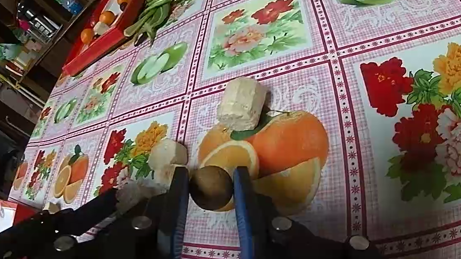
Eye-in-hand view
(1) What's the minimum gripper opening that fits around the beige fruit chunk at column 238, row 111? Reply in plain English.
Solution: For the beige fruit chunk at column 238, row 111, the width is 2.5 cm.
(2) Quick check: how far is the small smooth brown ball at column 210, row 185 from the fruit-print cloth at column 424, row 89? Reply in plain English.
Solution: The real-world distance between the small smooth brown ball at column 210, row 185 and the fruit-print cloth at column 424, row 89 is approximately 12.6 cm.
